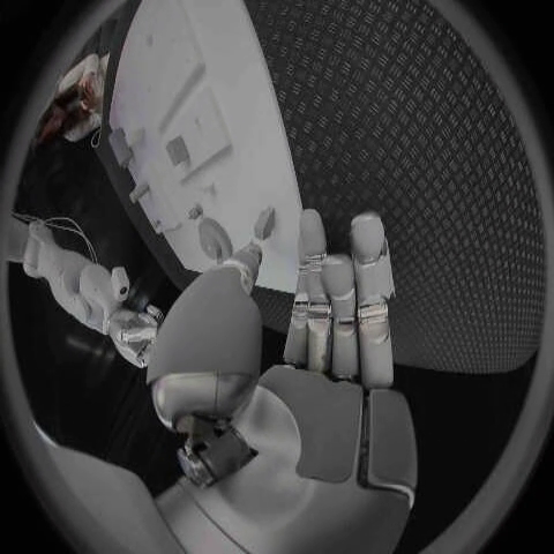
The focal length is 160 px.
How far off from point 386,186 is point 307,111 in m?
0.071

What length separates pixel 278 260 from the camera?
18.9cm

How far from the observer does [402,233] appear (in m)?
0.102

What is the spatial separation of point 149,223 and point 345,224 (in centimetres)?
48.9

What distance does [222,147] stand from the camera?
115mm

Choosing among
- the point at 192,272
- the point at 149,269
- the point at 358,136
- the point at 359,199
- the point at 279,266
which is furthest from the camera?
the point at 149,269

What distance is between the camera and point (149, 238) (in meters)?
0.420

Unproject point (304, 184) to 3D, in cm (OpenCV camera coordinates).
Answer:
(2.1, -6.3, 12.1)

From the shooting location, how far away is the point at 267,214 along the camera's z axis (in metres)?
0.139

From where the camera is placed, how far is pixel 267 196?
140 millimetres

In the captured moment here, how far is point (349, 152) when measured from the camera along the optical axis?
0.297 ft

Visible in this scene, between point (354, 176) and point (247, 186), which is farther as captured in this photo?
point (247, 186)

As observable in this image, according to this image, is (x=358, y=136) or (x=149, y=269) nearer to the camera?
(x=358, y=136)

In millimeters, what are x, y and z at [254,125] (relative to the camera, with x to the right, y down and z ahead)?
(-20, -97, 101)

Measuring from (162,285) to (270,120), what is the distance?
4.483 ft

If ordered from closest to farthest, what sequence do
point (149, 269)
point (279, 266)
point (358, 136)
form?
point (358, 136), point (279, 266), point (149, 269)

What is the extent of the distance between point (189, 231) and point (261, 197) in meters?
0.181

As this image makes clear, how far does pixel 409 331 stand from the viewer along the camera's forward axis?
0.155m

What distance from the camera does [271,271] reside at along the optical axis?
209mm

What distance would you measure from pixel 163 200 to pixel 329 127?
0.264 m

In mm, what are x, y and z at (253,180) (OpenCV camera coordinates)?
(-25, -73, 135)

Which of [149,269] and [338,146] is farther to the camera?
[149,269]

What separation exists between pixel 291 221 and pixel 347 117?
88 mm
